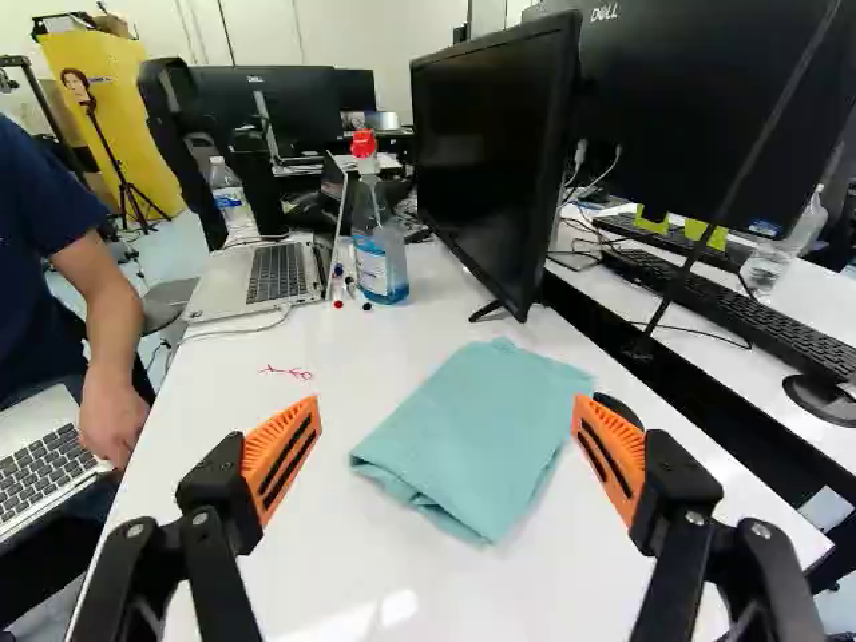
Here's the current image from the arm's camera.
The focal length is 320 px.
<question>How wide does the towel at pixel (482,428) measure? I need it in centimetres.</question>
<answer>17.5</answer>
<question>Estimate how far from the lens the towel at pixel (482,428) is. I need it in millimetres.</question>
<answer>344</answer>
